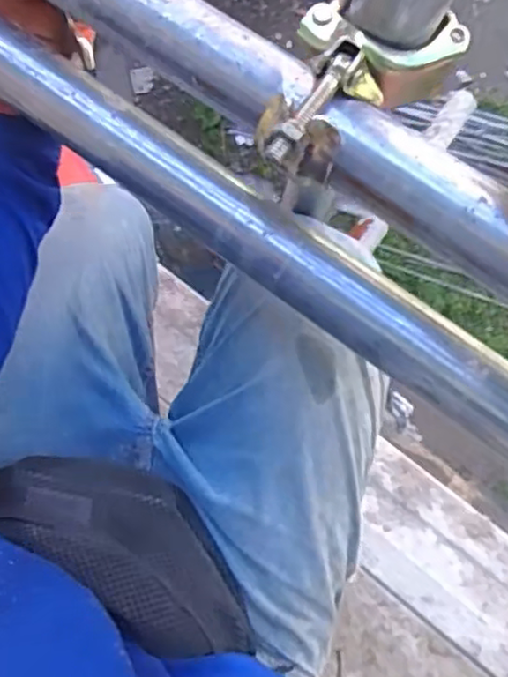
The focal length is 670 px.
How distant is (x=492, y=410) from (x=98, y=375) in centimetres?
32.7

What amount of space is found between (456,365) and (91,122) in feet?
0.859

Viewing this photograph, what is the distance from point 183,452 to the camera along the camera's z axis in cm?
52.8

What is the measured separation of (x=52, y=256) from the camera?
0.602 metres

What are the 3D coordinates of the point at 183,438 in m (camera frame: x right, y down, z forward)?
(-0.058, 0.079, 0.540)

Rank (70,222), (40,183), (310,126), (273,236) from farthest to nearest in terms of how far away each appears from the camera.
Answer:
(70,222) > (40,183) > (273,236) > (310,126)

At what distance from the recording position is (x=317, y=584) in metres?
0.510

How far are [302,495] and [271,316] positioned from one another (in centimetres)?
13.6

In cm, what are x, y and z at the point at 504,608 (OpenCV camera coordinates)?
(31.3, 33.8, 88.7)

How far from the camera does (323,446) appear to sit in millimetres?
506

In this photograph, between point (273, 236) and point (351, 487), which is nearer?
point (273, 236)

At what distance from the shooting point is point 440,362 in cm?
37.9

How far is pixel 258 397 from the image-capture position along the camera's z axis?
1.694 feet

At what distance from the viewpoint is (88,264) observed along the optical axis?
23.99 inches

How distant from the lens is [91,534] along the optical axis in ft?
1.460

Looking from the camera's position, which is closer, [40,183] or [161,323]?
[40,183]

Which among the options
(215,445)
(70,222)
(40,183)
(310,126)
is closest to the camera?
(310,126)

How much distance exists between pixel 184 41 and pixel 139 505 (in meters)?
0.321

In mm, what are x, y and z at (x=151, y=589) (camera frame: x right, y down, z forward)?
(-65, 155, 425)

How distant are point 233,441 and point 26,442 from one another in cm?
17.9

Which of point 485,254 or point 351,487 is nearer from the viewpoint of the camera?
point 485,254

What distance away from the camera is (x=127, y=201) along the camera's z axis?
67.8 centimetres

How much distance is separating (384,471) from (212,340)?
0.465 metres
